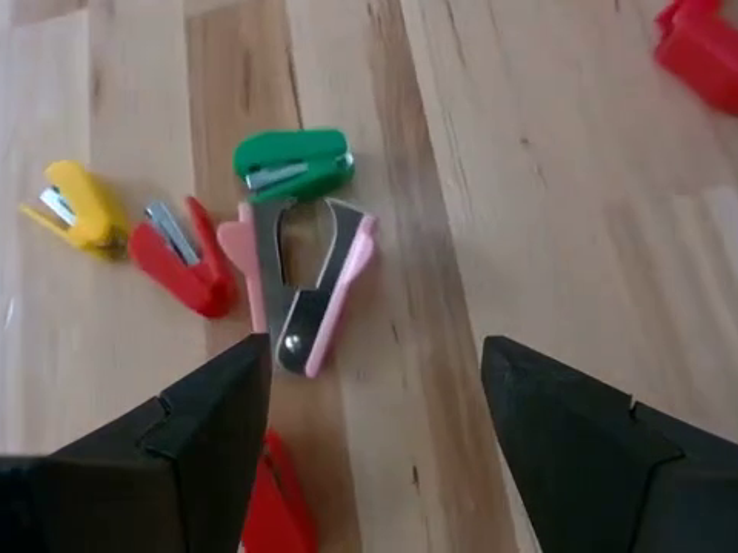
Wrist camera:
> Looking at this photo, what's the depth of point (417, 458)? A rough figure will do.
Looks like 15 cm.
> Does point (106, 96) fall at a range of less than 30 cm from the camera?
Yes
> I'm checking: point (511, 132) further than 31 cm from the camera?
No
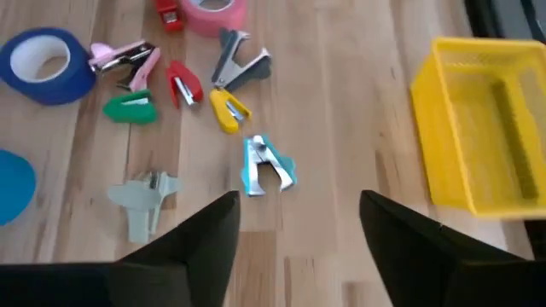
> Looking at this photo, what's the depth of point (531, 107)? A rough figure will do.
Looks like 25 cm.
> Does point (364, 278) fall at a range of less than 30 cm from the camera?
Yes
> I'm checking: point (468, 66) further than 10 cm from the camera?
Yes
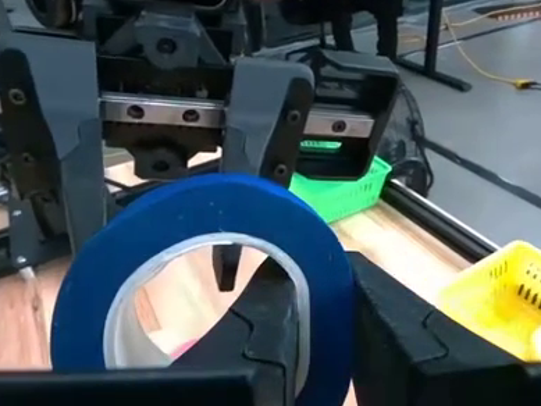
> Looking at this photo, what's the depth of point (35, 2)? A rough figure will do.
Looks like 25 cm.
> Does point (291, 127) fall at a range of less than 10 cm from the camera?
No
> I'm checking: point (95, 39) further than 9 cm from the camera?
Yes
